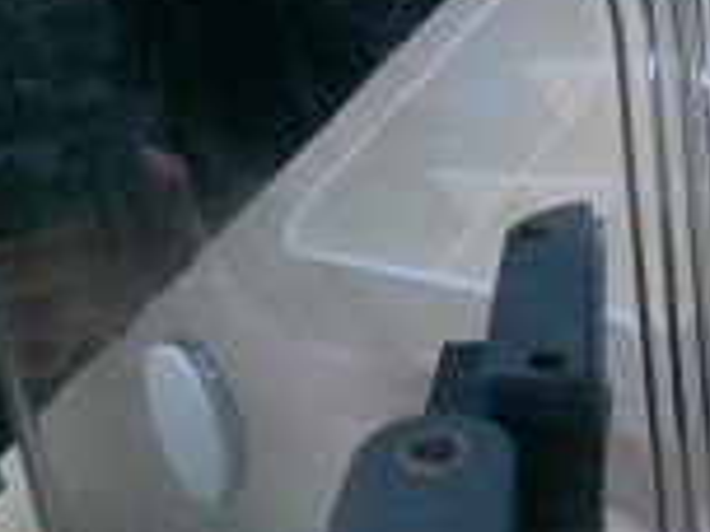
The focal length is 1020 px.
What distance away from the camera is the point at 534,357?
8.0 centimetres

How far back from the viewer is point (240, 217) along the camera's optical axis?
238 millimetres

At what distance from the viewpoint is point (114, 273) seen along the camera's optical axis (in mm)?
286

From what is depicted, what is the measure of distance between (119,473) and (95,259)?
0.203 ft

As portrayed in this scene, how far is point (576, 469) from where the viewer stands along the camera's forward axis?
78 mm

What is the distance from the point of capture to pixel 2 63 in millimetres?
298

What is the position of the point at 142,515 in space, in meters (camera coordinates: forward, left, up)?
(0.302, 0.056, -0.068)

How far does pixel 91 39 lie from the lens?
0.260 m

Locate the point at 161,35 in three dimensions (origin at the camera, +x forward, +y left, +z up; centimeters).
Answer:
(23.7, 4.1, 5.1)

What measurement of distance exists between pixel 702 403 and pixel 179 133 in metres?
0.169

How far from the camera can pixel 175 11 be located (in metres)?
0.230

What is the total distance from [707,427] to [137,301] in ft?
0.662

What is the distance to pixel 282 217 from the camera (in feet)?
0.746

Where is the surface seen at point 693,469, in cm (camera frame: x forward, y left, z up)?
(10.1, -3.5, -2.1)

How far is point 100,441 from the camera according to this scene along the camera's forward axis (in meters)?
0.309
